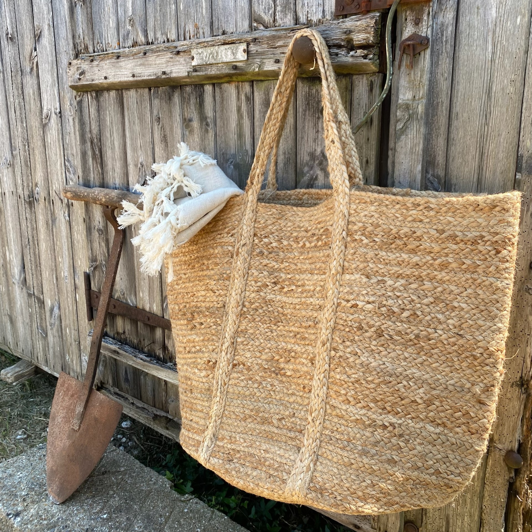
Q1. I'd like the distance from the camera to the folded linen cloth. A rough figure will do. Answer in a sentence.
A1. I'd estimate 1.1 m.

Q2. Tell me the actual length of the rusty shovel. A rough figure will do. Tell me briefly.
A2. 0.6 m end to end.

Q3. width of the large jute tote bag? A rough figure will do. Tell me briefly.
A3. 0.4 m or so.

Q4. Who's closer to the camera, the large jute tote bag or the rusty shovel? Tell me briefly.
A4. the large jute tote bag

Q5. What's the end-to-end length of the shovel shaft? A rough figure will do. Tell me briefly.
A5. Somewhere around 0.5 m.

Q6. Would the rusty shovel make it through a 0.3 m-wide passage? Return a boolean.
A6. True

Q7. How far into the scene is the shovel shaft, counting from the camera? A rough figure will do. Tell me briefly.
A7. Roughly 1.5 m from the viewpoint.

